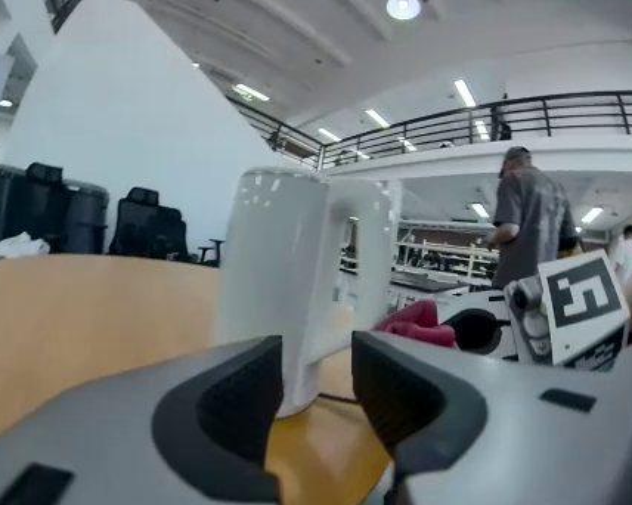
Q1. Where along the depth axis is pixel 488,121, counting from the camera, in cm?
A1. 342.9 cm

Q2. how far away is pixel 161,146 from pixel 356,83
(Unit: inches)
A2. 229.7 in

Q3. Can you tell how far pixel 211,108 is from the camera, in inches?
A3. 104.1 in

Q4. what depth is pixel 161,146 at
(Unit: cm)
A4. 233.1 cm

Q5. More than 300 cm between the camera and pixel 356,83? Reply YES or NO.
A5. YES

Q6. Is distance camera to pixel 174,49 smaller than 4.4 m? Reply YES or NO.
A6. YES

